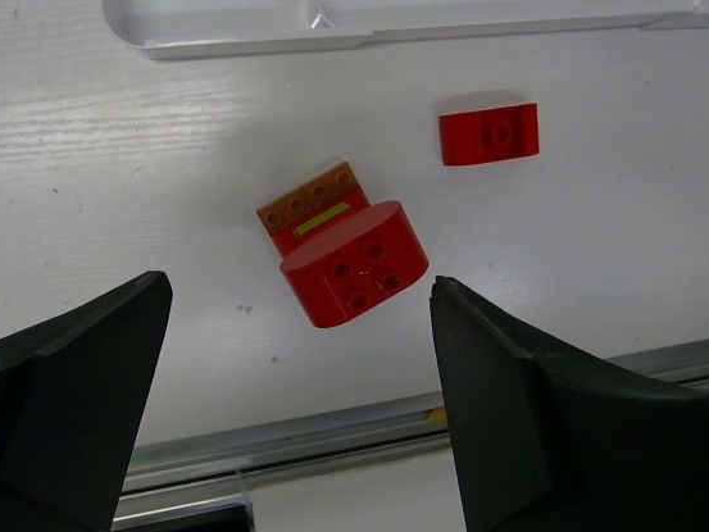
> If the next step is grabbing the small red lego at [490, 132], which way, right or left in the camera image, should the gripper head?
right
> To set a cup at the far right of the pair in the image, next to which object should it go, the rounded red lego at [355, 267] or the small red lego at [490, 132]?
the small red lego
